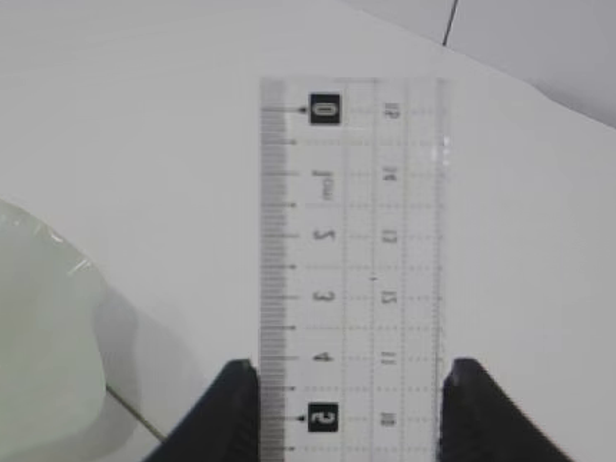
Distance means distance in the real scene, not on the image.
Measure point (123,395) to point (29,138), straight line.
around 250mm

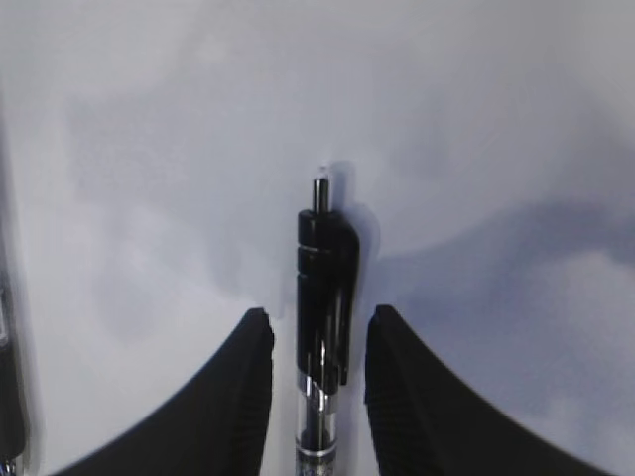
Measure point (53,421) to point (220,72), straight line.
around 129mm

